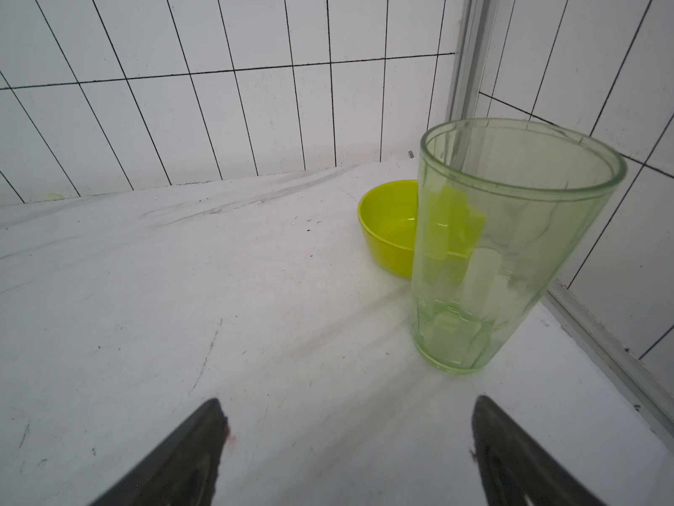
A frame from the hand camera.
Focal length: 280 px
The yellow-green bowl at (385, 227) lies ahead of the gripper tips, along the gripper axis, by 8.7 inches.
The left/right displacement of the yellow-green bowl relative to the tool tip is 1.6 inches right.
